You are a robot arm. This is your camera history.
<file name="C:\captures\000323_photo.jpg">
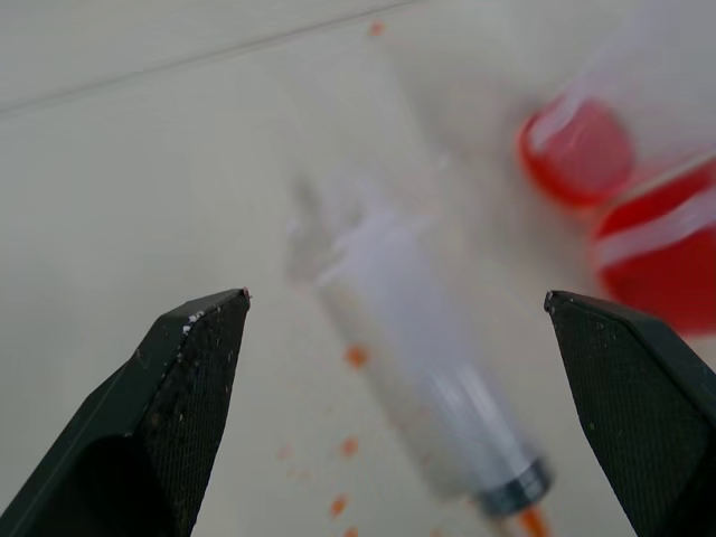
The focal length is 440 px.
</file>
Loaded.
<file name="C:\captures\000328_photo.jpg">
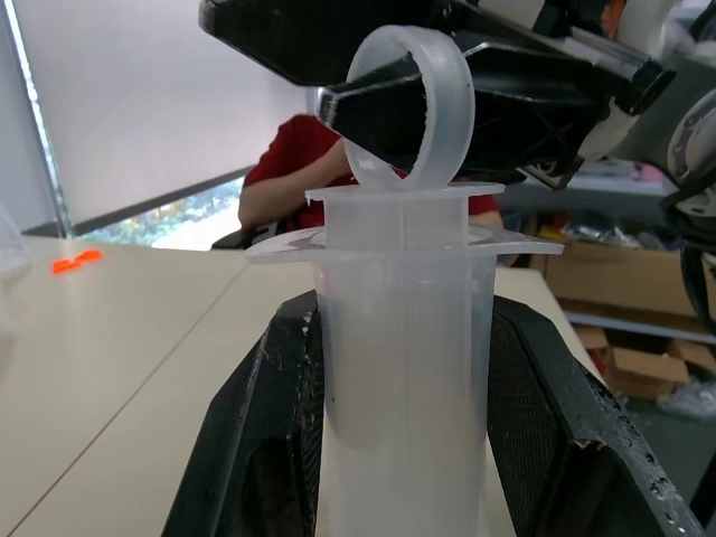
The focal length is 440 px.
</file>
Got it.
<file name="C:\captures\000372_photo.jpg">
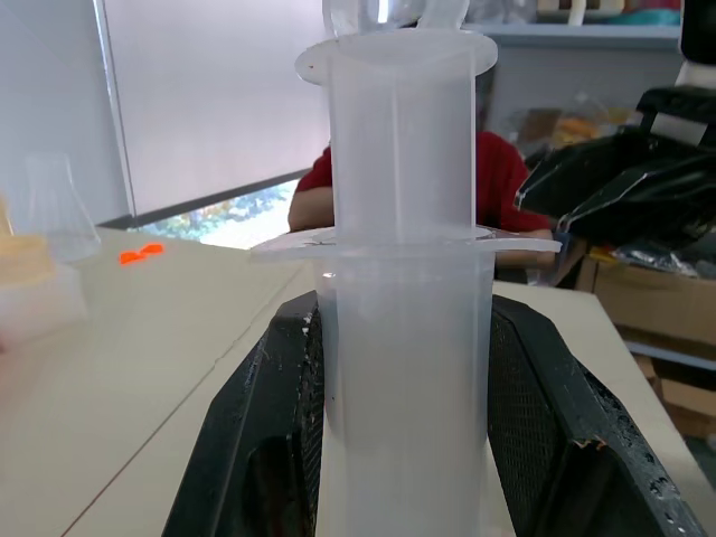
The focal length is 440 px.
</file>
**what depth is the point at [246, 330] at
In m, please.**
0.443

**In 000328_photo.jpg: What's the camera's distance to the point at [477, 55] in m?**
0.076

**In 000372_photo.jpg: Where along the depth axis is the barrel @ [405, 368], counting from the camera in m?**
0.082

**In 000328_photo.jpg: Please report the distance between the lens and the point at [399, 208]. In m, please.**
0.080

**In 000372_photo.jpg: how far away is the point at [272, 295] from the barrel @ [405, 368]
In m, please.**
0.451

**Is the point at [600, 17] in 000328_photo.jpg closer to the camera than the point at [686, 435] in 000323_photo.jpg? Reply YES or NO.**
NO

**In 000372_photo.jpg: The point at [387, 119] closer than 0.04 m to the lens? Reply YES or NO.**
NO

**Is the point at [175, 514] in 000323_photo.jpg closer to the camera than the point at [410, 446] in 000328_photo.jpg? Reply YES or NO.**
YES

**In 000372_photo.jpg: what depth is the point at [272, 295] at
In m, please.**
0.519

